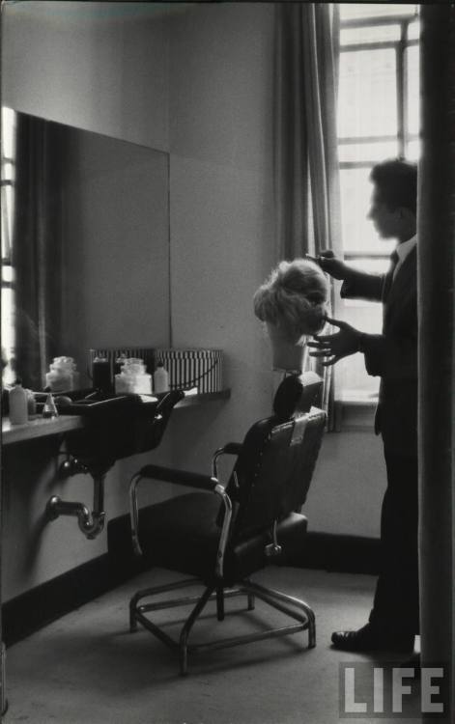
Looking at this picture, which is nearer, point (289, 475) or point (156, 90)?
point (289, 475)

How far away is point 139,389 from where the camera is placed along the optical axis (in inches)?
129

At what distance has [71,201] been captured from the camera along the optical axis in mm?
3174

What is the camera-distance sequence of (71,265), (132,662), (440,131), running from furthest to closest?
1. (71,265)
2. (132,662)
3. (440,131)

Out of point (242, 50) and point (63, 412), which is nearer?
point (63, 412)

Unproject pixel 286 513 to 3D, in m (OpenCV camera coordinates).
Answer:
(0.21, 0.54, 2.83)

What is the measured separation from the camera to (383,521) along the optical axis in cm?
271

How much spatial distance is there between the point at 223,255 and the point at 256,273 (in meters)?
0.18

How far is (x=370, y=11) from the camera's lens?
343 centimetres

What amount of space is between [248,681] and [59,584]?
0.95 m

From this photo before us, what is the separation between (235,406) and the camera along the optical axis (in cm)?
372

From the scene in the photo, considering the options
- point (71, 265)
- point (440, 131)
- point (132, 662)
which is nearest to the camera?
point (440, 131)

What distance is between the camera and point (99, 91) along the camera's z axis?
3334 millimetres

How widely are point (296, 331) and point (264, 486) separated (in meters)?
0.68

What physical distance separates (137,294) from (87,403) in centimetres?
92

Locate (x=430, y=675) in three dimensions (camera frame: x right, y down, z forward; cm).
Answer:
(36, 56, 141)

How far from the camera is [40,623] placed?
9.78ft

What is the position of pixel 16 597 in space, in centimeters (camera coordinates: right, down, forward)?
(-77, 86, 290)

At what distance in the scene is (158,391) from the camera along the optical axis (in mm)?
3504

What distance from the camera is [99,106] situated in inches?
132

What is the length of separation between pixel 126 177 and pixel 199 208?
1.23 ft

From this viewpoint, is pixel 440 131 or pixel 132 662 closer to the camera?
pixel 440 131

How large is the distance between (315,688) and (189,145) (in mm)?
2452
